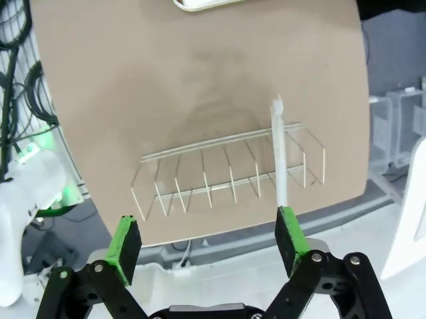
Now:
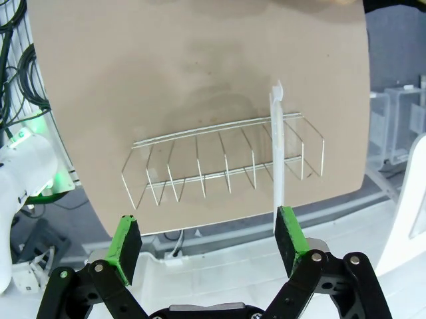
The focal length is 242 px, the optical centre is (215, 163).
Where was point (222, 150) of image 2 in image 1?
[227, 162]
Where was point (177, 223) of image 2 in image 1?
[184, 233]
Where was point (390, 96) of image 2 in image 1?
[392, 100]
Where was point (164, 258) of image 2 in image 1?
[172, 268]
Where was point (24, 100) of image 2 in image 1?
[32, 115]
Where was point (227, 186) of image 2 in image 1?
[233, 196]
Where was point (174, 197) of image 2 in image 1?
[181, 208]
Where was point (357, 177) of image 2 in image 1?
[359, 182]
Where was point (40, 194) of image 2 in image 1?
[50, 207]
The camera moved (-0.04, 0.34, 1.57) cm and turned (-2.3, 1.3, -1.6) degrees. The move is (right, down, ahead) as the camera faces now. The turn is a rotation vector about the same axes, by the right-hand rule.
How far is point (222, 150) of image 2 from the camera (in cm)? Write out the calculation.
Match in image 1: (227, 162)
Lens distortion: small
With the camera's turn undone = (227, 162) rotated by (2.3, -1.3, 1.6) degrees = (222, 153)
Parallax in y = 153 − 150 = 3 px, too small to triangulate
Depth ≈ 42.9 cm
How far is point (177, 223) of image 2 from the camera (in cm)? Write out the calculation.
Match in image 1: (184, 233)
Lens distortion: small
With the camera's turn undone = (184, 233) rotated by (2.3, -1.3, 1.6) degrees = (177, 222)
Parallax in y = 222 − 223 = -1 px, too small to triangulate
Depth ≈ 49.8 cm
